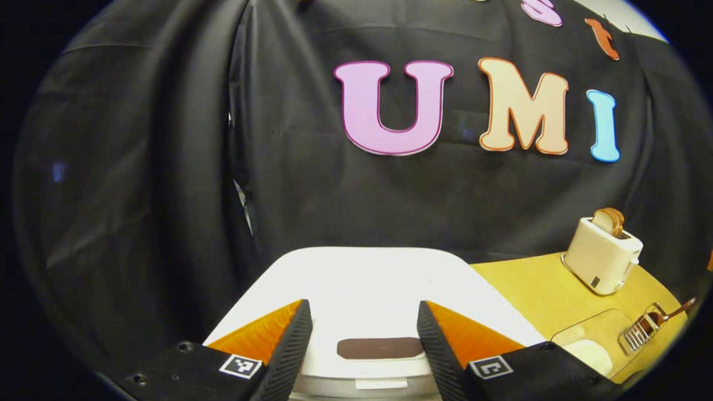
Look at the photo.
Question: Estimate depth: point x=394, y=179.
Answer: 0.61 m

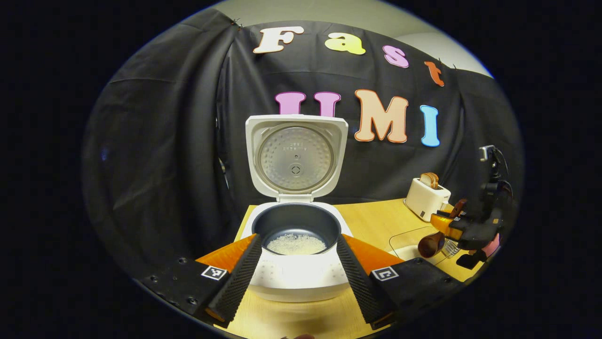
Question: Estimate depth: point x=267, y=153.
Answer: 0.34 m

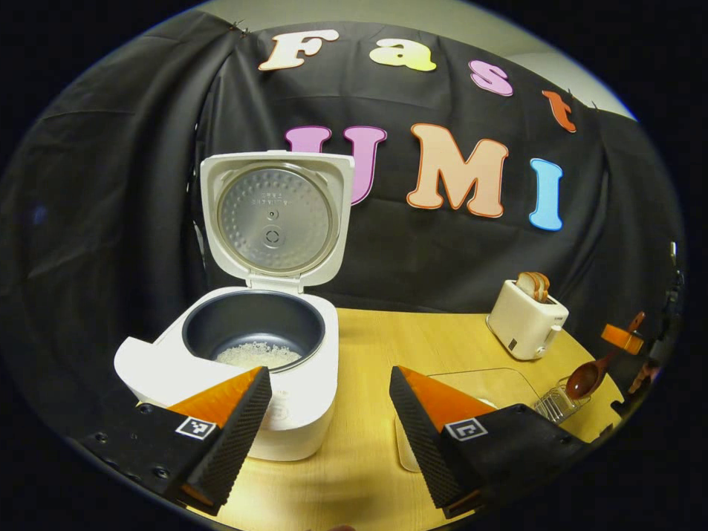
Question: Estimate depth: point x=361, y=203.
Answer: 0.65 m

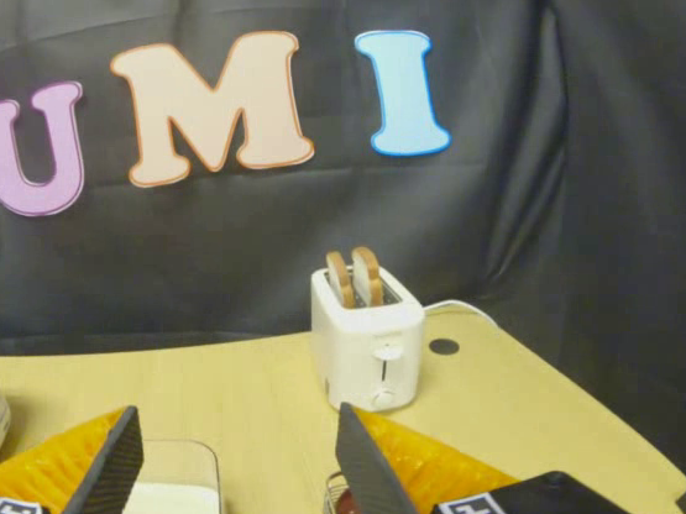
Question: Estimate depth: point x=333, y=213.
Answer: 0.79 m

